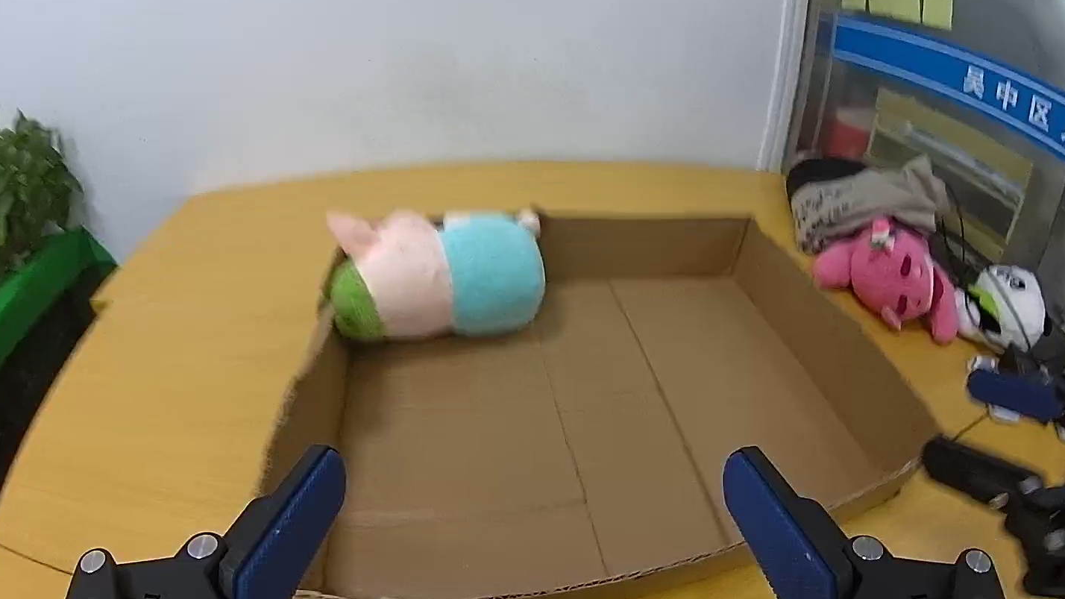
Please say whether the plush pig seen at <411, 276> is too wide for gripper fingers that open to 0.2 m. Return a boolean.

False

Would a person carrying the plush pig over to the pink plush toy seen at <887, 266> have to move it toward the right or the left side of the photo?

right

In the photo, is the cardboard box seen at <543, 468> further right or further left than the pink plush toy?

left

